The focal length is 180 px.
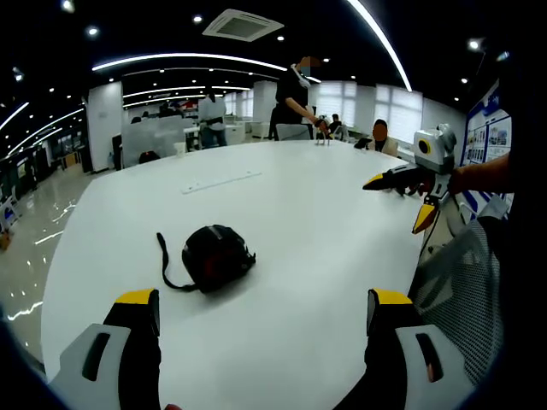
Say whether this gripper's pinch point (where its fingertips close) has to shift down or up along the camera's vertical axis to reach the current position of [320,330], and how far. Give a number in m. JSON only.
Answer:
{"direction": "down", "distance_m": 0.103}

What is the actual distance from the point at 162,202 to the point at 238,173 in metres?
0.318

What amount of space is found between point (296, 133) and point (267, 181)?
1205mm

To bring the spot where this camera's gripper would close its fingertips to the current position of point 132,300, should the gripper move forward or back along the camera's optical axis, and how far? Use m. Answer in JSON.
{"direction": "back", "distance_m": 0.048}

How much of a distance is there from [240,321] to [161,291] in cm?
13.3

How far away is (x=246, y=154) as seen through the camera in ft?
3.282

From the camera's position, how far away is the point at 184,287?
0.225 metres

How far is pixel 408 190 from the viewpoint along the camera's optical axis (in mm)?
583

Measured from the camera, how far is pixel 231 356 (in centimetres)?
15.6

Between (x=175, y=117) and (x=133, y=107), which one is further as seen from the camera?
(x=133, y=107)

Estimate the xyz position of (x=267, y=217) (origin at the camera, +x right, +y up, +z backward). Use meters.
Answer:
(-0.006, -0.023, -0.424)

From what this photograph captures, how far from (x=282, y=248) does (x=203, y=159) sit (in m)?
0.761

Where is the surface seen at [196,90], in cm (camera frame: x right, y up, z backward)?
(-265.8, 422.2, -515.2)

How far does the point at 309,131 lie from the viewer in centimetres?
170.0

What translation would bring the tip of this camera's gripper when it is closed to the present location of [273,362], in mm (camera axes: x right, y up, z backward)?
(2, -122, -37)

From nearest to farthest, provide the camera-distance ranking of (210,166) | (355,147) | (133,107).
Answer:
1. (210,166)
2. (355,147)
3. (133,107)

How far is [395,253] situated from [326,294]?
0.198 metres

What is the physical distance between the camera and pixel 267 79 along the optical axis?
5.337m

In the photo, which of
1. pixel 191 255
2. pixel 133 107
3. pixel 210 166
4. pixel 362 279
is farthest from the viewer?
pixel 133 107

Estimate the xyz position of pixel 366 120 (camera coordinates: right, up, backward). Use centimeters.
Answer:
(310.7, 278.3, -471.3)

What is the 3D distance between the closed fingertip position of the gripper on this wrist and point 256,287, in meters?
0.152

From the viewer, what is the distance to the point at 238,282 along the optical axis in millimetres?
259

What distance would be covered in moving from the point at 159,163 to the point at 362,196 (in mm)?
1005

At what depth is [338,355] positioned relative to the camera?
0.502ft

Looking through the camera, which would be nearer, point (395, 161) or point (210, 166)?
point (210, 166)

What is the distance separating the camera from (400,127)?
394.5cm
